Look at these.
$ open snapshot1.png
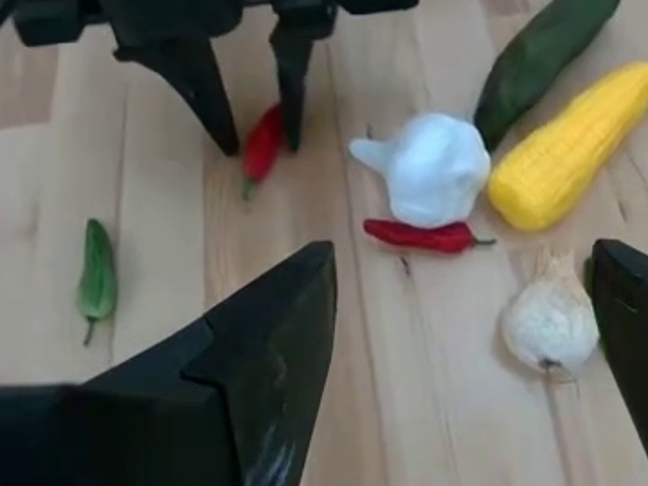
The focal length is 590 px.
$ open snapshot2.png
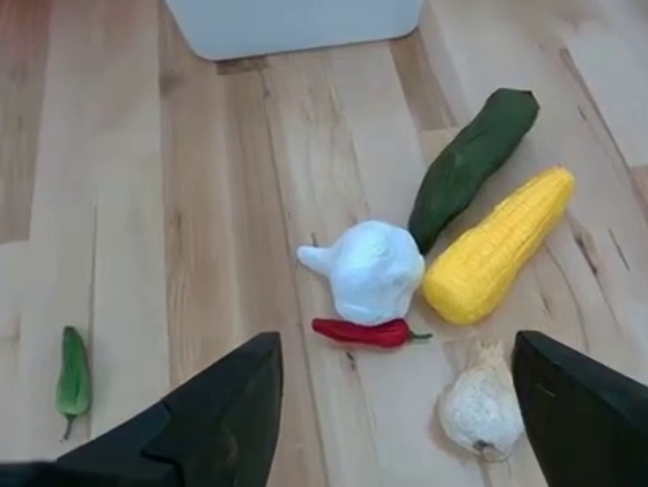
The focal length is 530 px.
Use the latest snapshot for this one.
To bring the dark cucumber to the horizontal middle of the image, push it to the left.
